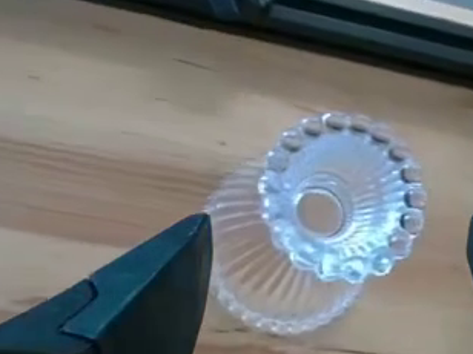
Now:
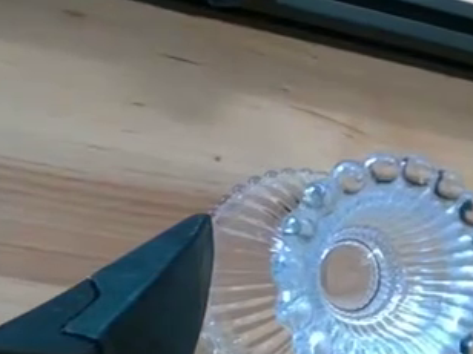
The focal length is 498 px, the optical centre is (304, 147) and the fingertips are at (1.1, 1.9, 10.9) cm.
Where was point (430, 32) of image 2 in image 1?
[402, 41]
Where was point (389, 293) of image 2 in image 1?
[349, 219]
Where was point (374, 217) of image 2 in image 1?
[338, 162]
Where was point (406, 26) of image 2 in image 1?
[381, 36]
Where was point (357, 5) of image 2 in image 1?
[340, 19]
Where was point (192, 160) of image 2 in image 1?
[203, 144]
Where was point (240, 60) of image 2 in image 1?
[242, 64]
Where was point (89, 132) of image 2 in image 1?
[119, 122]
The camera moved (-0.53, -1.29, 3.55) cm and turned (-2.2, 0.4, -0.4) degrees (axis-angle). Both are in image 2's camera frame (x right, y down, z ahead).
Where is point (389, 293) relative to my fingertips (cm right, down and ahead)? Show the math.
Match in image 1: (349, 219)
Lens distortion: small
Corrected for the turn = (349, 219) rotated by (2.2, -0.4, 0.4) degrees = (345, 200)
Parallax in y = 200 - 293 = -93 px
Pixels from centre = 200 - 147 = 53 px
Depth = (focal length * move down - pixels from centre * move ahead) / parallax = (498 * (-1.29) - 53 * 3.55) / (-93) = (-642.42 - 188.15) / (-93) = -830.57 / (-93) = 8.9 cm
Right of the camera = (x - centre x) * depth / focal length = (389 - 304) * 8.9 / 498 = 1.5 cm
Down from the camera = (y - centre y) * depth / focal length = (293 - 147) * 8.9 / 498 = 2.6 cm
From the fingertips = (right, down, depth) - fingertips = (1.5, 2.6, 8.9) - (1.1, 1.9, 10.9) = (0.4, 0.7, -2.0) cm
Would closing now pinch that exact spot? yes
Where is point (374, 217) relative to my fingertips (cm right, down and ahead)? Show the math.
Match in image 1: (338, 162)
Lens distortion: small
Corrected for the turn = (338, 162) rotated by (2.2, -0.4, 0.4) degrees = (334, 143)
Parallax in y = 143 - 217 = -74 px
Pixels from centre = 143 - 147 = -4 px
Depth = (focal length * move down - pixels from centre * move ahead) / parallax = (498 * (-1.29) - (-4) * 3.55) / (-74) = (-642.42 - (-14.2)) / (-74) = -628.22 / (-74) = 8.5 cm
Right of the camera = (x - centre x) * depth / focal length = (374 - 304) * 8.5 / 498 = 1.2 cm
Down from the camera = (y - centre y) * depth / focal length = (217 - 147) * 8.5 / 498 = 1.2 cm
From the fingertips = (right, down, depth) - fingertips = (1.2, 1.2, 8.5) - (1.1, 1.9, 10.9) = (0.1, -0.7, -2.4) cm
Would closing now pinch that exact spot? maybe
